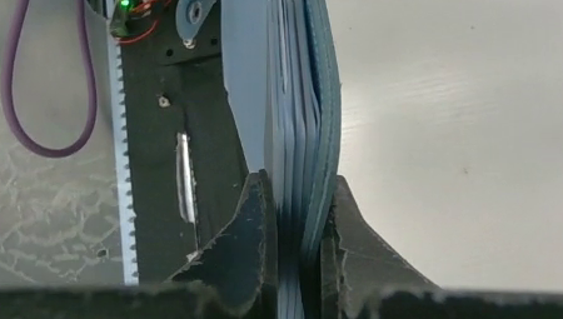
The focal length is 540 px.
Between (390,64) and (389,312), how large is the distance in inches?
15.07

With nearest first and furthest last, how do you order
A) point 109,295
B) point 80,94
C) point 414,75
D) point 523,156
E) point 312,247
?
1. point 109,295
2. point 312,247
3. point 523,156
4. point 414,75
5. point 80,94

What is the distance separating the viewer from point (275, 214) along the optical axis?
0.368ft

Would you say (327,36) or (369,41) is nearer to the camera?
(327,36)

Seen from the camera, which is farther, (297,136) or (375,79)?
(375,79)

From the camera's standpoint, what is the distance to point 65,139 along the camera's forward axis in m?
0.476

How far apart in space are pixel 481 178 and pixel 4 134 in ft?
1.341

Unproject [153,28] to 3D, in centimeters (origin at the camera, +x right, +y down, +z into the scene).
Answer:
(-10.7, -11.1, 45.4)

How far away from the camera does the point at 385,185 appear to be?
1.282ft

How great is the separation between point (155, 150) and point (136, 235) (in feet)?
0.228

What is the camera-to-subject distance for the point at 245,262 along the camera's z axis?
0.088 meters

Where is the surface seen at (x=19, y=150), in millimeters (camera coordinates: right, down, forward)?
(-231, -9, 489)

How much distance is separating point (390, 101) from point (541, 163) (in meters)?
0.112

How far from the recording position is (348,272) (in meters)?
0.082

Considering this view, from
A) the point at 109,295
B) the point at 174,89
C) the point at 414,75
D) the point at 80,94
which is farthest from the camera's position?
the point at 80,94

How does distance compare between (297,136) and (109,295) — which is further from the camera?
(297,136)

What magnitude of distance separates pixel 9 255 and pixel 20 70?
16.5 centimetres

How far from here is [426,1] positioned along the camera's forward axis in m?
0.397

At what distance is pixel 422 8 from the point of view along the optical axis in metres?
0.397

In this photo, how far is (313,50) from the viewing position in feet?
0.372

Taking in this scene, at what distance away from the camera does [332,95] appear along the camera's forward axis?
10.4cm

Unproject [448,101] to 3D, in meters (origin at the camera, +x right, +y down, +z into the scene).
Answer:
(0.121, -0.042, 0.384)

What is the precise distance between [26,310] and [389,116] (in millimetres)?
375
